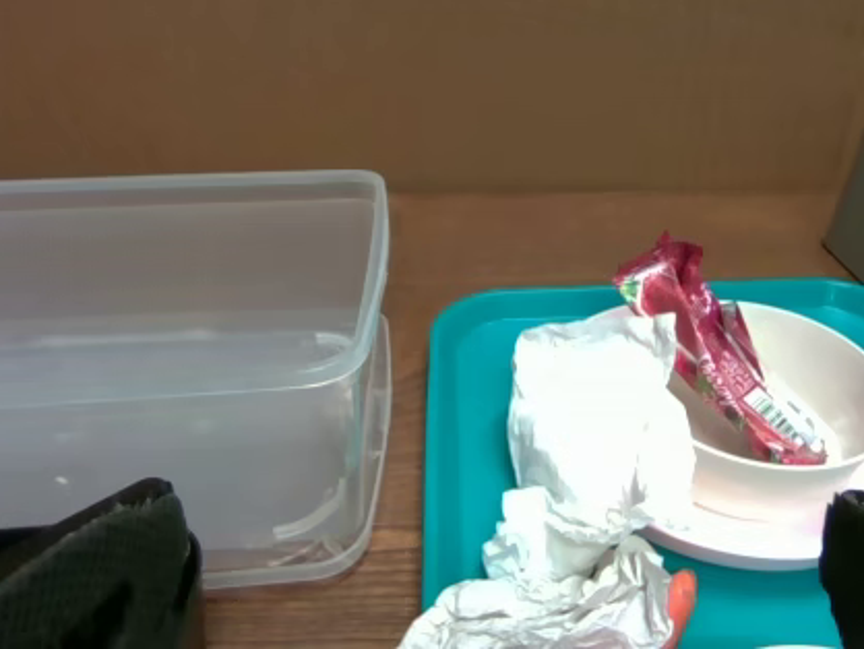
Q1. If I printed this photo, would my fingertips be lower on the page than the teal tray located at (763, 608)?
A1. No.

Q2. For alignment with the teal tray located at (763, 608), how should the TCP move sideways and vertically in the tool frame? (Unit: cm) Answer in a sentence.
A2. To face the teal tray located at (763, 608) head-on, the hand should translate 10.1 centimeters right and 15.7 centimeters down.

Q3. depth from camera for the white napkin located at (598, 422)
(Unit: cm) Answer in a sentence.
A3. The distance between the lens and the white napkin located at (598, 422) is 27.4 centimeters.

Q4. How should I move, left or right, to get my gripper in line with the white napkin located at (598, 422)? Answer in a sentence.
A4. The white napkin located at (598, 422) lies to the gripper's right.

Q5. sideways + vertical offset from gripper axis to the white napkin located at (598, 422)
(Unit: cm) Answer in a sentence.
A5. To line the gripper up with the white napkin located at (598, 422) in its own frame, it should move 3.8 centimeters right and 10.1 centimeters down.

